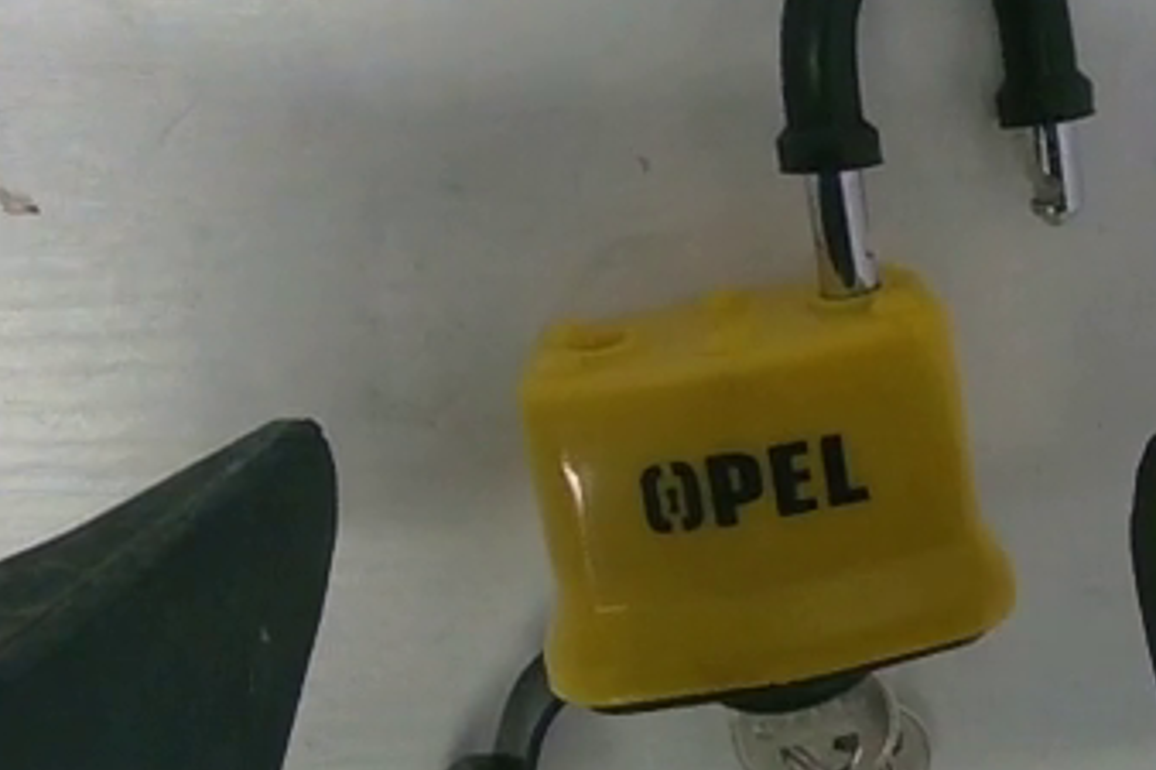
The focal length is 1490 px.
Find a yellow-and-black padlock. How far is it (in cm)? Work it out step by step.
Pixel: (774, 552)
Endpoints: (523, 379), (968, 473)
Size in pixels = √((968 − 523)² + (473 − 379)²) = 455 px
Physical size ≈ 4.5 cm
Distance = focal length × physical size / size in pixels = 1490 × 4.5 / 455 = 14.7 cm
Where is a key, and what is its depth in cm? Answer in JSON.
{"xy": [836, 758], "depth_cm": 17.1}
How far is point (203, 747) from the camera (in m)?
0.114
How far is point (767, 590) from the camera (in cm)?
14.7
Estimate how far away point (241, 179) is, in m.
0.154
